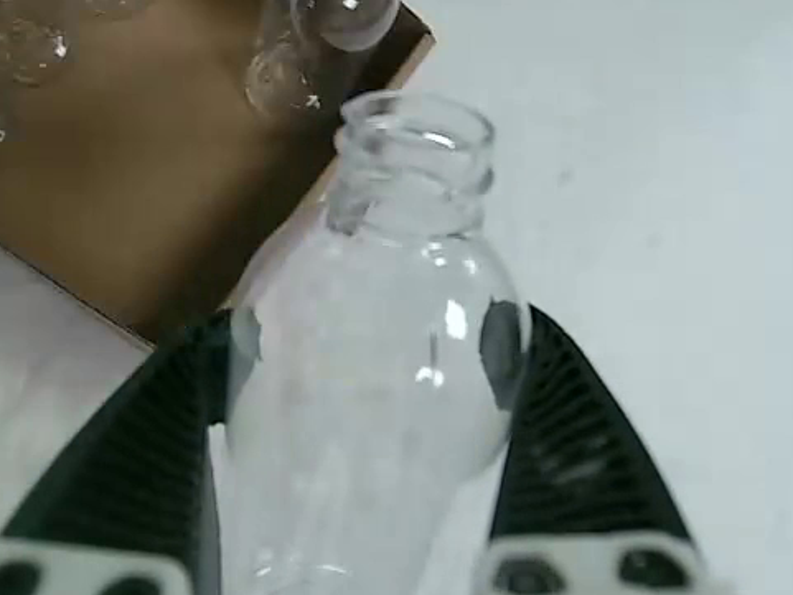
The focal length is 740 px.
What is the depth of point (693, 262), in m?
0.362
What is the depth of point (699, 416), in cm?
33.9
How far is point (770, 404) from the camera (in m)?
0.351
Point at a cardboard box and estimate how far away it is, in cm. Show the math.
Position in the image: (140, 185)
Edge pixels: (81, 31), (295, 205)
Size in the image = √((295 − 81)² + (205 − 31)²) = 276 px
True size ≈ 11.3 cm
Distance = focal length × true size ÷ size in the image = 740 × 11.3 ÷ 276 = 30.3 cm
